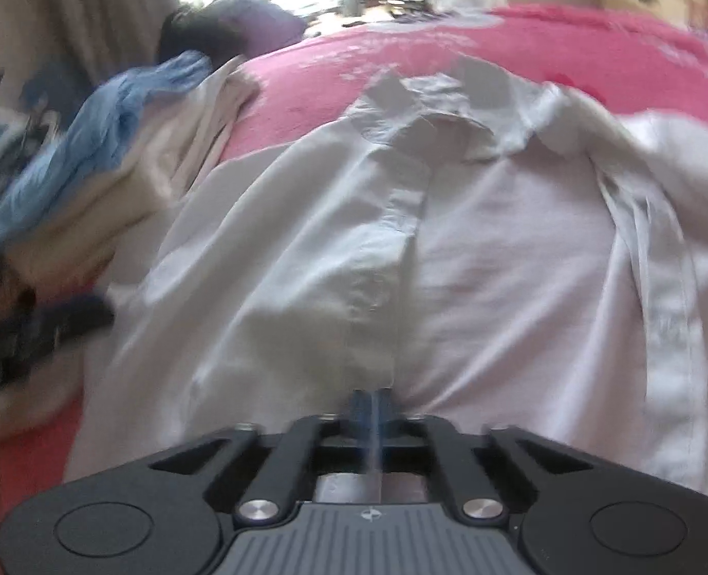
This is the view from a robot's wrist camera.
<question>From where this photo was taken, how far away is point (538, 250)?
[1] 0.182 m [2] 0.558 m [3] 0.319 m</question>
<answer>1</answer>
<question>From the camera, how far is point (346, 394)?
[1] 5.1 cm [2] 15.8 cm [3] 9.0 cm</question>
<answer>2</answer>
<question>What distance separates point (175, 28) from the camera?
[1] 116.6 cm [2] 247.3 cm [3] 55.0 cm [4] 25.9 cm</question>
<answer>3</answer>
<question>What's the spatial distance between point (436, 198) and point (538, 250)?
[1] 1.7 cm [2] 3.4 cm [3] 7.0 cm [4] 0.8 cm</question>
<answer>3</answer>
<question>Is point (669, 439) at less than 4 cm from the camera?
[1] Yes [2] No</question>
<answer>2</answer>
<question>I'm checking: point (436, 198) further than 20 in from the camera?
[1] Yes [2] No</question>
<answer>2</answer>
